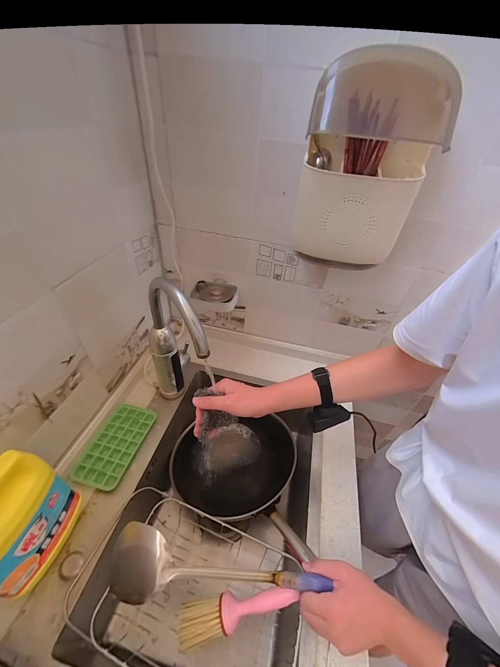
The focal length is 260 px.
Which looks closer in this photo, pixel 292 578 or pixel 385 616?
pixel 385 616

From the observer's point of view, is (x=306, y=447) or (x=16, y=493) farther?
(x=306, y=447)

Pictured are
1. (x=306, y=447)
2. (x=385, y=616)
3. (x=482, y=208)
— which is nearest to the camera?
(x=385, y=616)

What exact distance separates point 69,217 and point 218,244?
0.31m

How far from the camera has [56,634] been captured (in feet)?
1.24

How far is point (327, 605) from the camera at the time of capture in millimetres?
362

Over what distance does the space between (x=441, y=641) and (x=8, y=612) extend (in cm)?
61.4

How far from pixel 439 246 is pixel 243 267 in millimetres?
435

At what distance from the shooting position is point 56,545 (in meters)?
0.43

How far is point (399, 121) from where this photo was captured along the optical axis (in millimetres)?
398

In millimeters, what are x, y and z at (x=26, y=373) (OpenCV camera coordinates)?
(-358, 64, 414)

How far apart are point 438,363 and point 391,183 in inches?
11.29

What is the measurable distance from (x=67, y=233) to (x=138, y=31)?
15.40 inches

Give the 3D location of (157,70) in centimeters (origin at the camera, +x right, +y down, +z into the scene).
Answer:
(-17.7, -50.5, 49.7)

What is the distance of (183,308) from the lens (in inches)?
15.58

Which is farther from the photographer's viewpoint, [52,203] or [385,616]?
[52,203]

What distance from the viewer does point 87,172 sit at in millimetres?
439

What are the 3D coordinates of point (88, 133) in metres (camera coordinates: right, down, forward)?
(-0.264, -0.329, 0.424)

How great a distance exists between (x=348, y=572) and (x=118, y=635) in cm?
47.0

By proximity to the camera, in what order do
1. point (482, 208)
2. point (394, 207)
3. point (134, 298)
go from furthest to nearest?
point (134, 298) > point (482, 208) > point (394, 207)

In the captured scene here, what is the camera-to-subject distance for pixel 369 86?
1.231ft

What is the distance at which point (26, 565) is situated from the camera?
0.38 metres

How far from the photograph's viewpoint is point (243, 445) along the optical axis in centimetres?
77.0
